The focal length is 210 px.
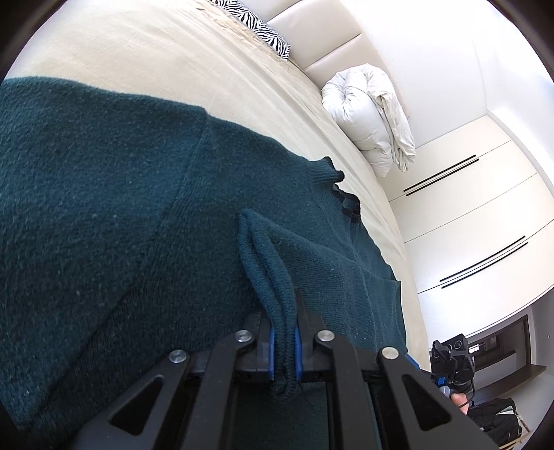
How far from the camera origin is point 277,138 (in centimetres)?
22.7

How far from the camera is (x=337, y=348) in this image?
2.65 inches

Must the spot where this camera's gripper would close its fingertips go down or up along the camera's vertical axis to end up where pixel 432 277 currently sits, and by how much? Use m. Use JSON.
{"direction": "down", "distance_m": 0.276}

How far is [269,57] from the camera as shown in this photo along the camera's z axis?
0.555 m

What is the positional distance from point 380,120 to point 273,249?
115.9 centimetres

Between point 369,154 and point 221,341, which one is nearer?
point 221,341

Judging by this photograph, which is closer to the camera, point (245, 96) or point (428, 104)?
point (245, 96)

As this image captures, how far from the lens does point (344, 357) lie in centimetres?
6.2

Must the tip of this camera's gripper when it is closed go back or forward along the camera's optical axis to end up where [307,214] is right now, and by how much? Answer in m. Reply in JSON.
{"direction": "forward", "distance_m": 0.060}

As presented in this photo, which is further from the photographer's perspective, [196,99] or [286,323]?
[196,99]

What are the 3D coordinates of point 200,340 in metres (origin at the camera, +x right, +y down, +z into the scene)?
(-0.033, 0.043, 0.078)

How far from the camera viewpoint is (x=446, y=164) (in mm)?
1538

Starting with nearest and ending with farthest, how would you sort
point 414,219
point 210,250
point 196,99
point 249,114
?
point 210,250, point 196,99, point 249,114, point 414,219

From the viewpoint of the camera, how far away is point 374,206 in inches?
24.23

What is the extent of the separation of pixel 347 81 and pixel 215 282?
139.2cm

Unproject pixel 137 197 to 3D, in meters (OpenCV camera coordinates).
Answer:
(-0.061, -0.018, 0.076)

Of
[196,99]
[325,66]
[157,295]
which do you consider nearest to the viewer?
[157,295]

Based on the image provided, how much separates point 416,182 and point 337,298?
85.26 inches

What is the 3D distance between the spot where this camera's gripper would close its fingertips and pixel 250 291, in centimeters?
2.8

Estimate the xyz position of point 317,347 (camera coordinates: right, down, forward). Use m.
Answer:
(0.015, 0.041, 0.072)

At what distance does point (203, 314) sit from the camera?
0.085 m

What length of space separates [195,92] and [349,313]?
23.6cm

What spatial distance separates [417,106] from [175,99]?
2183 millimetres

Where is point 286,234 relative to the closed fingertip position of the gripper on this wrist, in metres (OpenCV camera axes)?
(0.006, -0.038, 0.008)

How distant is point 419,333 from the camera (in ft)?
2.007

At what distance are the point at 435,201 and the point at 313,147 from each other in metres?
1.862

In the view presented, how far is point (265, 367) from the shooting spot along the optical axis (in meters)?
0.063
